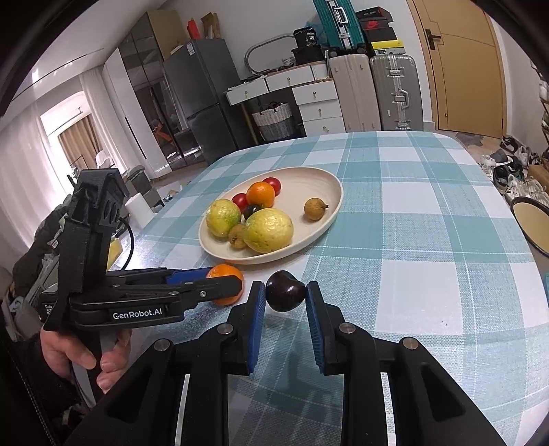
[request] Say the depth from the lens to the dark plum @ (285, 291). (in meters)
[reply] As far as I can tell, the dark plum @ (285, 291) is 0.128 metres from the camera.
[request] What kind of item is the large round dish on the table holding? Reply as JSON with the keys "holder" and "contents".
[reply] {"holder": "large round dish", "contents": "fruit"}
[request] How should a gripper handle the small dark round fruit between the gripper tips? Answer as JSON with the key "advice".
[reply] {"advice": "Hold it gently from both sides with light, even pressure so it is not bruised and does not slip out."}
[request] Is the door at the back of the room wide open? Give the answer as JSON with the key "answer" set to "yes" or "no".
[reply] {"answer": "no"}
